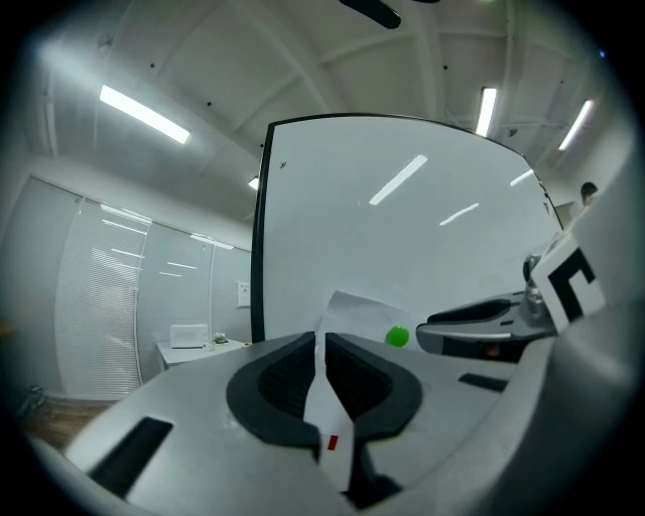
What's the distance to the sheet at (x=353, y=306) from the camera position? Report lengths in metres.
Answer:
0.202 metres
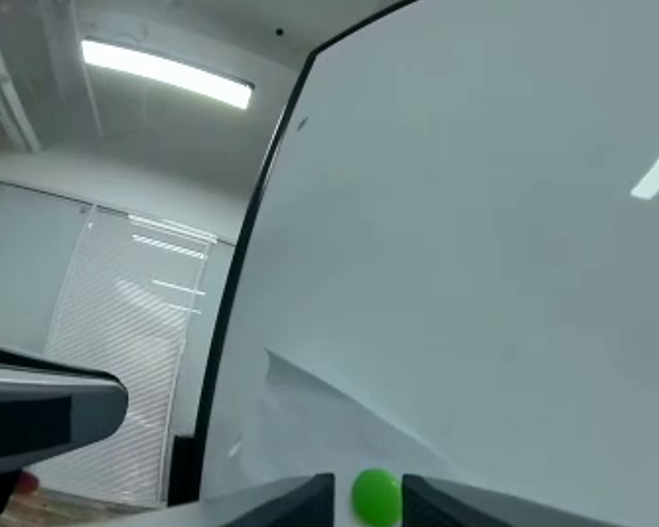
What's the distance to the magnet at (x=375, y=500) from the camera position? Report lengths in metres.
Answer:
0.117 metres
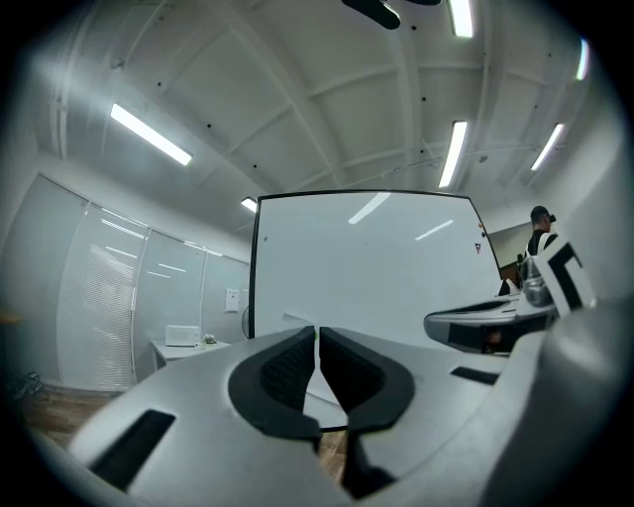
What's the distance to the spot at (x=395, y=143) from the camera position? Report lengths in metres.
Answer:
2.298 metres
